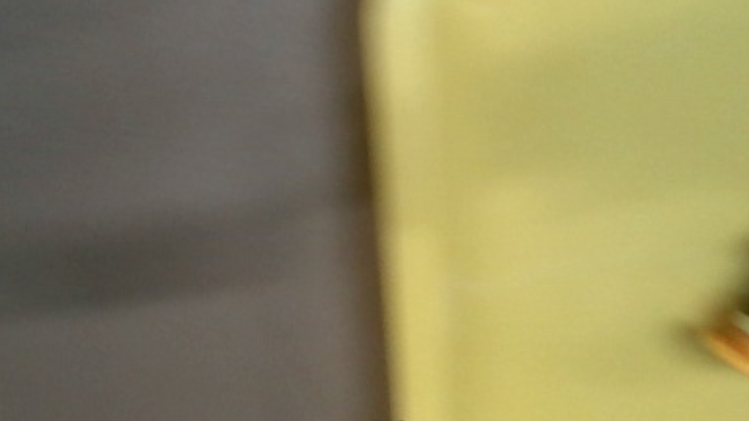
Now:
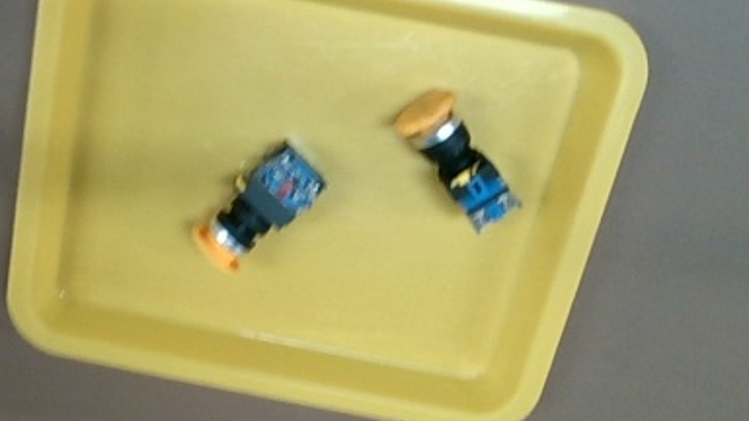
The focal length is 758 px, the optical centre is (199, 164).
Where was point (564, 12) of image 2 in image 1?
out of view
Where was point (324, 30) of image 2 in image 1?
out of view
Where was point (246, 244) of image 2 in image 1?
out of view
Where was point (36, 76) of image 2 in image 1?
[412, 199]
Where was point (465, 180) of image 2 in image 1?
out of view
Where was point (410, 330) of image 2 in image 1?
out of view
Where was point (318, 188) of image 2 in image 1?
out of view
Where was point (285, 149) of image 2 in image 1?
out of view
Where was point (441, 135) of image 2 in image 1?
out of view
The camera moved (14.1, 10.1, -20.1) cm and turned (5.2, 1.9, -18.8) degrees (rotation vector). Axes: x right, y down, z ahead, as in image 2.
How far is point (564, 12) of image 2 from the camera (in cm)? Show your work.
In image 1: out of view, so can't triangulate
Estimated depth ≈ 40.3 cm
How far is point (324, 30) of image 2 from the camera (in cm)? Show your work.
In image 1: out of view, so can't triangulate
Estimated depth ≈ 43.8 cm
